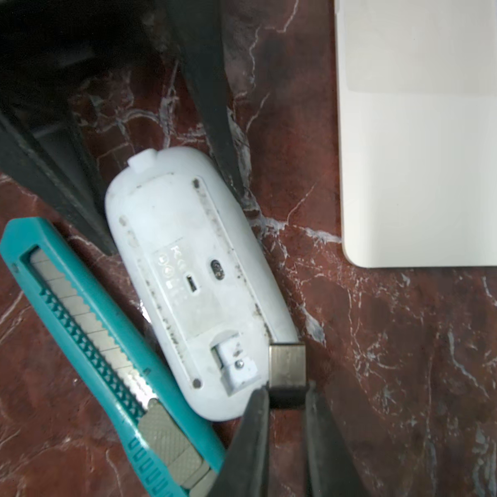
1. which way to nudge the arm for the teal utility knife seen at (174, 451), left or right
Left
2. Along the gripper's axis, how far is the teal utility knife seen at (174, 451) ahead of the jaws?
0.2 in
